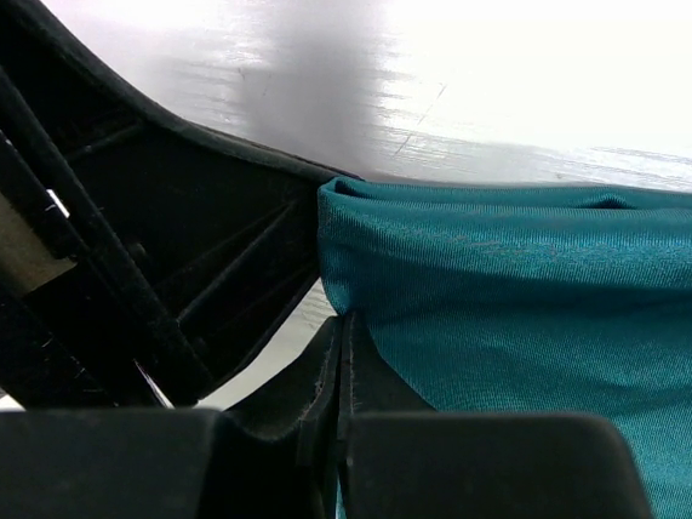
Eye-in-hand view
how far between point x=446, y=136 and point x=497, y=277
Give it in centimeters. ~4.9 cm.
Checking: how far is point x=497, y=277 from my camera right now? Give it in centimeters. ~13.7 cm.
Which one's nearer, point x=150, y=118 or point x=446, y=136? Point x=150, y=118.
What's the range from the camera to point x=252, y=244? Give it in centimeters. ~12.4 cm.
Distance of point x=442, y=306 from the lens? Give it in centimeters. ~15.0 cm.
